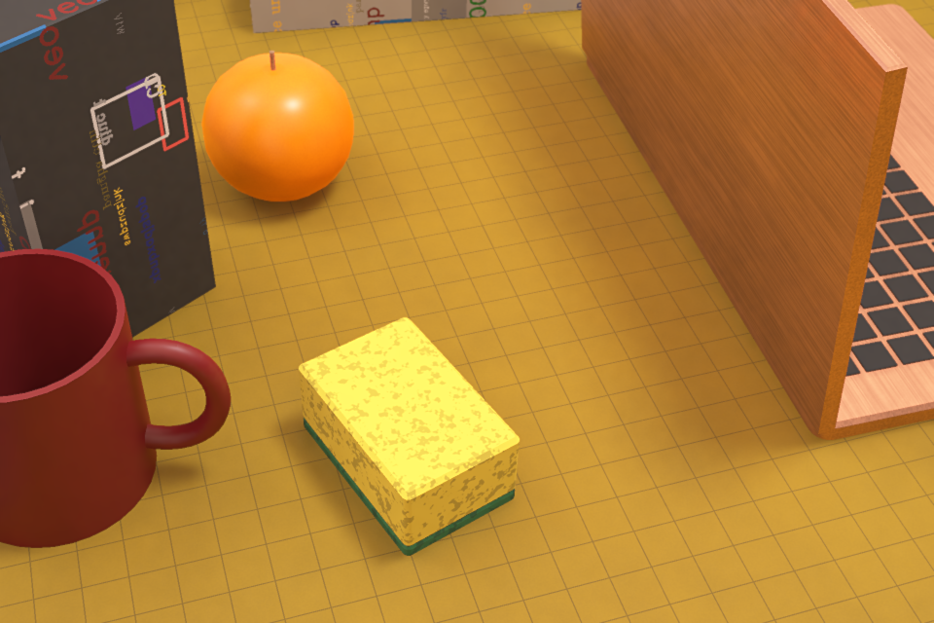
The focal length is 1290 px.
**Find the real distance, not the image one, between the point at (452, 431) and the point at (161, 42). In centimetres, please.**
Roughly 19.9 cm.

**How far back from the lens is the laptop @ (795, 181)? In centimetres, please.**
Roughly 52.4 cm.

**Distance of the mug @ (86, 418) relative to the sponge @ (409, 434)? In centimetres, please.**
Roughly 12.5 cm.

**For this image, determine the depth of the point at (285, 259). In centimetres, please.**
Roughly 65.2 cm.

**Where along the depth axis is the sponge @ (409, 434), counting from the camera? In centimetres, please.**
Roughly 52.0 cm.

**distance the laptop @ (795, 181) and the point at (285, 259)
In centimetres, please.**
Roughly 26.0 cm.

